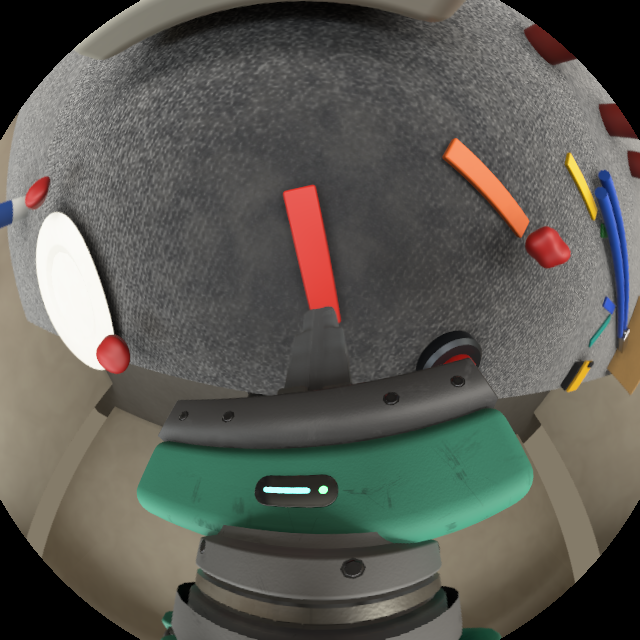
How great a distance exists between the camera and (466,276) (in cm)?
22.6

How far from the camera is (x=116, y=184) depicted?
0.530 ft

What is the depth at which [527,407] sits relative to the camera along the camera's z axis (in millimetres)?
1837

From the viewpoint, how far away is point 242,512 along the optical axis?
0.110 ft

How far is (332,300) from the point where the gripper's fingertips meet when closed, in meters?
0.085

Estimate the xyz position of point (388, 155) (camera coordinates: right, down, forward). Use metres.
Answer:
(0.067, -0.162, 0.168)

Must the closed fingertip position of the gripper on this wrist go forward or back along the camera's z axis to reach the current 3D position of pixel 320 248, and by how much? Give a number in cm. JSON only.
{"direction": "forward", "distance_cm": 5.5}

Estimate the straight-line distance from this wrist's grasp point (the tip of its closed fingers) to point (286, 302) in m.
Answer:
0.104

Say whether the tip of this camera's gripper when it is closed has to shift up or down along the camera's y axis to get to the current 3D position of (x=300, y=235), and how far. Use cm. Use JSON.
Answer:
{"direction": "up", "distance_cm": 8.1}

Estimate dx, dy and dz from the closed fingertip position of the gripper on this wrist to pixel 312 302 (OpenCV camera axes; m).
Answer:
(-0.010, -0.019, 0.083)

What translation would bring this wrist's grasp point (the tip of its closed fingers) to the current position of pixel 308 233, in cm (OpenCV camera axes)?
(-1.3, -8.3, 4.8)

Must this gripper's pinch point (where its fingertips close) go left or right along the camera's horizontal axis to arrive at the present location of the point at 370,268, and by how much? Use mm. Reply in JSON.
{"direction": "right", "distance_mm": 52}

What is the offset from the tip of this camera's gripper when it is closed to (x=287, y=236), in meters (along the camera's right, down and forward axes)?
(-0.034, -0.085, 0.058)

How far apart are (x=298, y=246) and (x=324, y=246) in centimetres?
2.5

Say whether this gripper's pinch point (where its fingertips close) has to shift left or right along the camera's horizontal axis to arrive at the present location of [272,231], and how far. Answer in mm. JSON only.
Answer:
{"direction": "left", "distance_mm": 50}

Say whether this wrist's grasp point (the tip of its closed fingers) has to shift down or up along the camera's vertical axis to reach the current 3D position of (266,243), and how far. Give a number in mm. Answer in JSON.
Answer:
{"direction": "up", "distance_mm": 79}

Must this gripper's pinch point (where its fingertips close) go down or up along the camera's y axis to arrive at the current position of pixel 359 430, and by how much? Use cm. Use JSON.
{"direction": "down", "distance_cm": 2.7}

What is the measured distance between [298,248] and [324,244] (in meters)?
0.026

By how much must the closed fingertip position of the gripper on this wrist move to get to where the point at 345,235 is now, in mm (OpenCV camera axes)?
(24, -85, 57)

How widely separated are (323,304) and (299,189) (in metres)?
0.121
